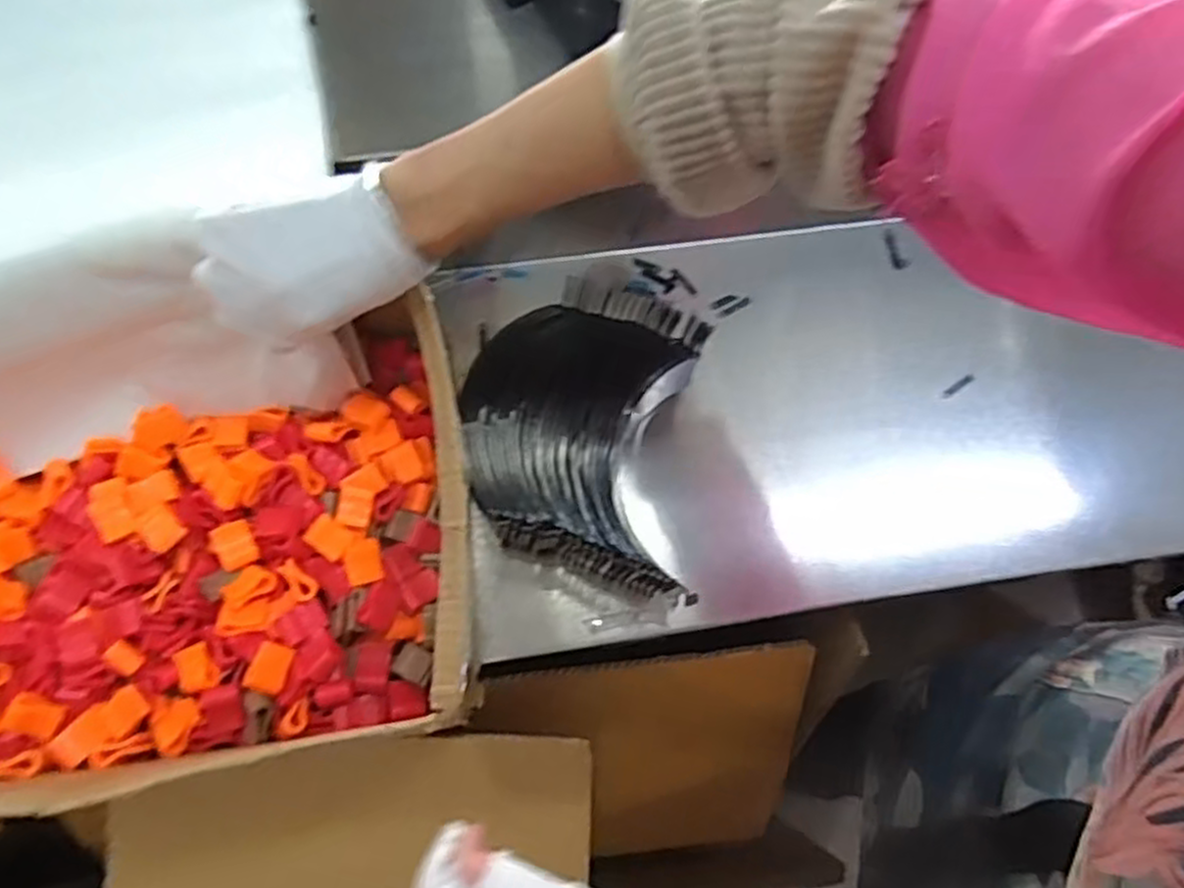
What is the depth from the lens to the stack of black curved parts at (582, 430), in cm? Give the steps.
Opposite edges: (634, 280), (634, 602)
True size parallel to the image plane ≈ 22.1 cm
Apparent size = 602 - 280 = 322 px
Focal length ≈ 790 px
Distance = focal length * true size / apparent size = 790 * 22.1 / 322 = 54.2 cm
